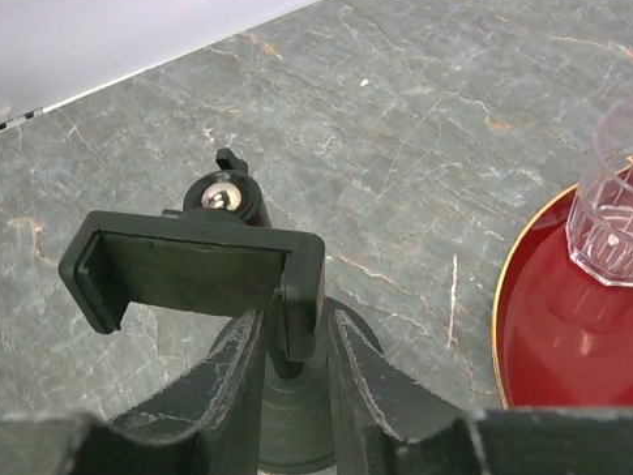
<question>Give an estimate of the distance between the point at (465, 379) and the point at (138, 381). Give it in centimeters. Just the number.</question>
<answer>20.5</answer>
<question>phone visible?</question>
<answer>no</answer>
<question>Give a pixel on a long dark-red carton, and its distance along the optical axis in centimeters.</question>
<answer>not visible</answer>
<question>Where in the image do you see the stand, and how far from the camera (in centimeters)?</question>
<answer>(195, 273), 14.9 centimetres</answer>
